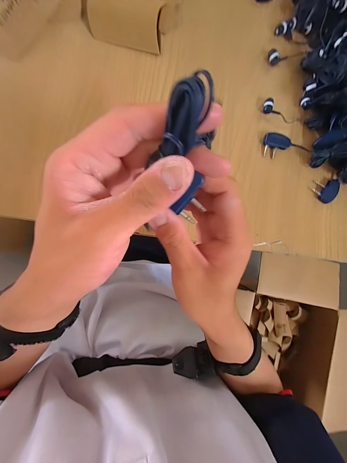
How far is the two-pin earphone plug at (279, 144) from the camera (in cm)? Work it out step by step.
Edges: (262, 144), (292, 144)
Physical size ≈ 4.0 cm
Size in pixels = 292 - 262 = 30 px
Focal length ≈ 210 px
Depth = focal length · physical size / size in pixels = 210 · 4.0 / 30 = 28.0 cm
